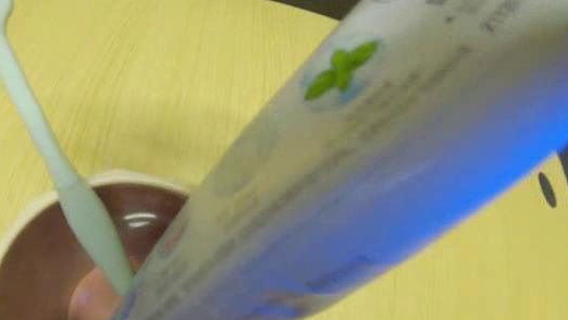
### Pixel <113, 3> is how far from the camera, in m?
0.266 metres

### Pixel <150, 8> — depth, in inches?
10.9 inches

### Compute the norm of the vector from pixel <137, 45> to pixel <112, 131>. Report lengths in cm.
9.6 centimetres

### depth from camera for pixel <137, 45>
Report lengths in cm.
24.4 centimetres

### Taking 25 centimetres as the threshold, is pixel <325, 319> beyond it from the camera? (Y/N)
N

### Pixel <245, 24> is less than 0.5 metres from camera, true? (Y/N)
Y

